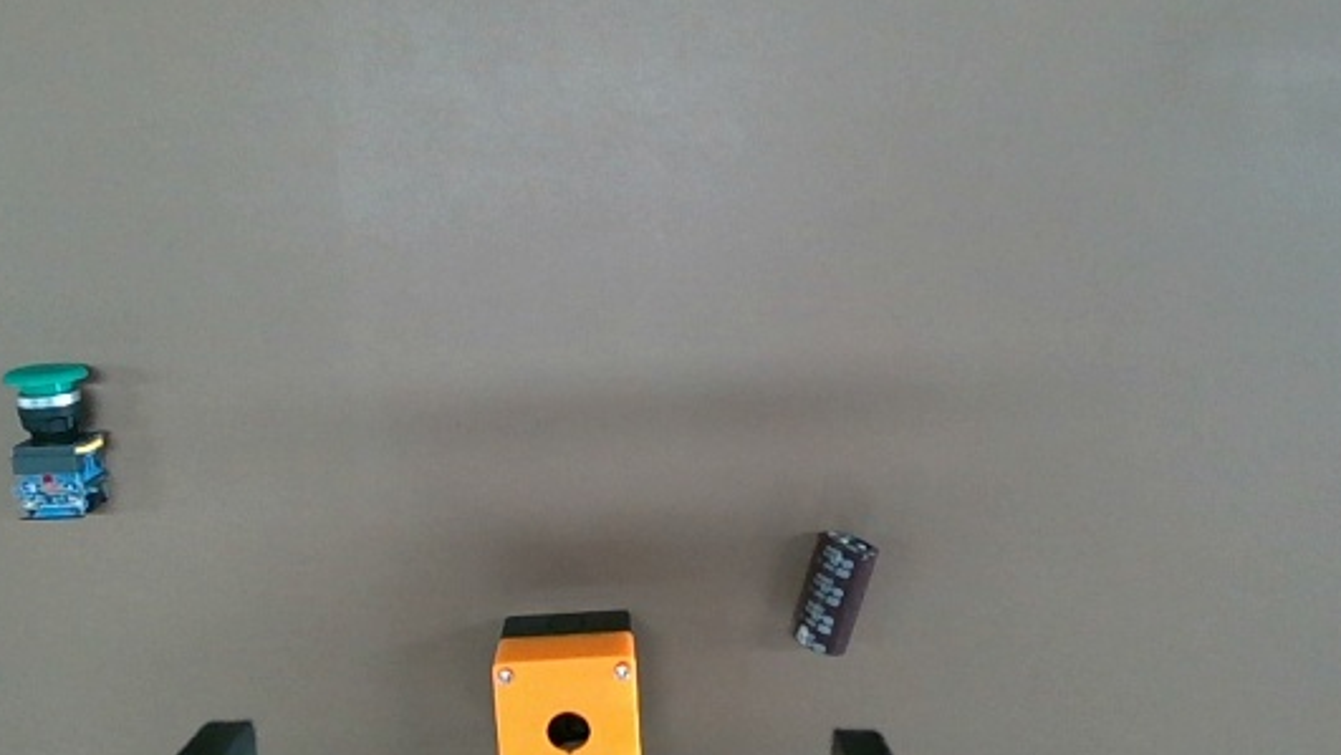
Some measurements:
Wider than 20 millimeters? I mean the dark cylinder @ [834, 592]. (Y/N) Y
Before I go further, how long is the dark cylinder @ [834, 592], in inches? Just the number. 2.7
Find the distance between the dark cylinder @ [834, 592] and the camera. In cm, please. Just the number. 52.3
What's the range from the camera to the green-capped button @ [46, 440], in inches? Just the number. 19.7
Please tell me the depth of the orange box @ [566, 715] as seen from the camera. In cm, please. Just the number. 51.1
